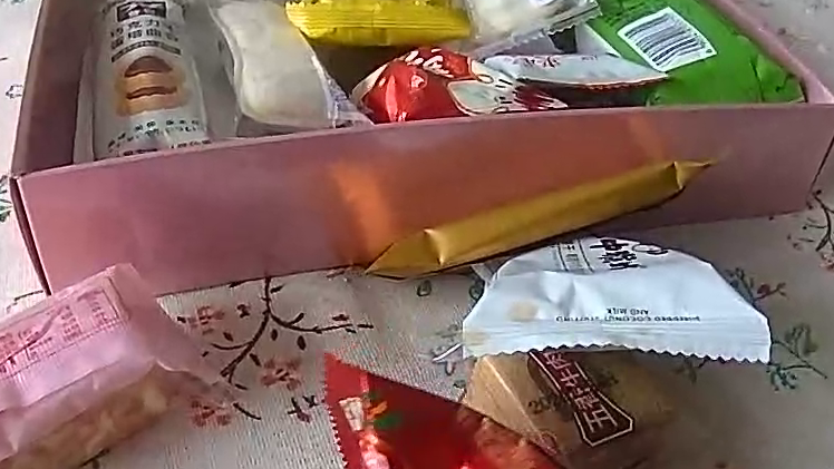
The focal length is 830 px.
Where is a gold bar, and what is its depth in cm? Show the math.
Pixel: (542, 214)
Opposite edges: (366, 269), (700, 173)
Apparent span = √((700 - 366)² + (269 - 173)²) = 348 px
Real span ≈ 9.2 cm
Depth = focal length · real span / apparent span = 830 · 9.2 / 348 = 21.9 cm
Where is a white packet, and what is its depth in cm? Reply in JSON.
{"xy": [620, 303], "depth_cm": 17.0}
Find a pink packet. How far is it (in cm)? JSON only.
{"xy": [7, 414], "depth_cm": 15.0}
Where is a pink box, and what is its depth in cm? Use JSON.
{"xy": [263, 203], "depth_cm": 20.2}
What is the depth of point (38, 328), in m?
0.166
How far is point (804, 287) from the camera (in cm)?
25.1
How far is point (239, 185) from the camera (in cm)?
19.6
